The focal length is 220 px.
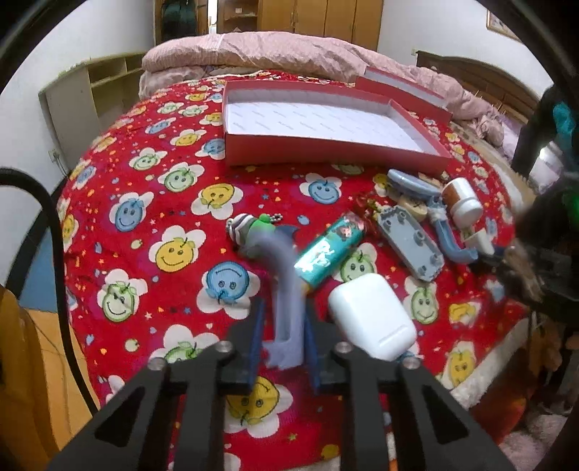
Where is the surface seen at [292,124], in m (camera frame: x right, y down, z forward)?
(0.015, -0.148, 0.238)

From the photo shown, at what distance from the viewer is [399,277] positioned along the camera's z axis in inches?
5.70

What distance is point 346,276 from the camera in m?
0.143

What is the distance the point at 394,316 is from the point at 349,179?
13.4 cm

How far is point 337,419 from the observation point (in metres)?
0.085

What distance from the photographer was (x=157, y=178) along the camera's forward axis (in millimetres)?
172

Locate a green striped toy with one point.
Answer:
(250, 228)

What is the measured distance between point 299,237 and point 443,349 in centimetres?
13.1

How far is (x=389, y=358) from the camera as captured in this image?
0.321 feet

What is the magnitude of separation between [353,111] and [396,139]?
85 mm

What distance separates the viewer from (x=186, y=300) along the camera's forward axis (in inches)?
4.81

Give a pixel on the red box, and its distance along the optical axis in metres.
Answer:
(326, 127), 0.244 metres

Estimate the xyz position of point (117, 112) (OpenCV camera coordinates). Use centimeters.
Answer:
(-152.3, -126.3, 135.8)

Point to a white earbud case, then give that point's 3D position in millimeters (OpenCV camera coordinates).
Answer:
(373,315), at (51, 37, 110)

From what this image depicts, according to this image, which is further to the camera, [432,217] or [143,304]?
[432,217]

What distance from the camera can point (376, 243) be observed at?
160 mm

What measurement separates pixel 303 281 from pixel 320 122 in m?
0.222

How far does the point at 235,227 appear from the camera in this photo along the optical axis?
0.456ft

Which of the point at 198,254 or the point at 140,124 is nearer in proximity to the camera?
the point at 198,254

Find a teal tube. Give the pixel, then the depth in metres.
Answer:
(328,250), 0.140 metres

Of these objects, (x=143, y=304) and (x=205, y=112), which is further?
(x=205, y=112)
